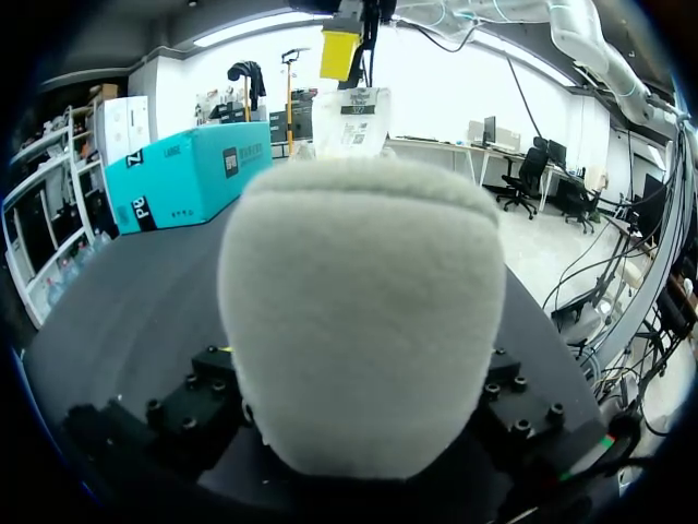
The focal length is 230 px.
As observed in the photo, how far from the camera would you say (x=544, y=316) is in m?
0.151

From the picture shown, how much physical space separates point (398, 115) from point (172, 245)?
3.066 meters

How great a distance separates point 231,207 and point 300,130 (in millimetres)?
2411

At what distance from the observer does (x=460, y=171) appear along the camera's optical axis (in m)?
2.935

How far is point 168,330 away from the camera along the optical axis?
5.40 inches

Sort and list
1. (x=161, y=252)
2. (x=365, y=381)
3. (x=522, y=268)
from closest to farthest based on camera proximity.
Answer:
(x=365, y=381), (x=161, y=252), (x=522, y=268)

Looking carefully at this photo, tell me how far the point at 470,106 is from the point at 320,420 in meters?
3.631

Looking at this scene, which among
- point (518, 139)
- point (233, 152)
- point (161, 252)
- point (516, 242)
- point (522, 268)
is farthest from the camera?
point (518, 139)

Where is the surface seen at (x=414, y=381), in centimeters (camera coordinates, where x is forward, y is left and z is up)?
(4.1, -1.3, -2.6)

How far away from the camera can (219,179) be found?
0.347 metres

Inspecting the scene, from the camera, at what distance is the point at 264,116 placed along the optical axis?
2.302 meters

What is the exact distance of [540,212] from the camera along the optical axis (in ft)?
8.513

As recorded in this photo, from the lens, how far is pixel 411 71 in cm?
221.5

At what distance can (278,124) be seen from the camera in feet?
7.615

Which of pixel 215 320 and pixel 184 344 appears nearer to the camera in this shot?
pixel 184 344

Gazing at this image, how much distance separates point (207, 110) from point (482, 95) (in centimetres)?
405.0

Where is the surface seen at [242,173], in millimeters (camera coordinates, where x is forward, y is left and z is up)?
(439, 244, 184)

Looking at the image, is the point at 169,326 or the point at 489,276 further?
the point at 169,326

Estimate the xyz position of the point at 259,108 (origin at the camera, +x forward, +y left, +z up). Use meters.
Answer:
(2.161, 1.136, 1.772)

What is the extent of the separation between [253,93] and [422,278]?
9.341 feet

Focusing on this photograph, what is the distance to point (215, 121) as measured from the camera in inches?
87.63

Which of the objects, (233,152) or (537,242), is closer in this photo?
(233,152)

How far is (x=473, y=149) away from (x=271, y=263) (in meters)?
2.964
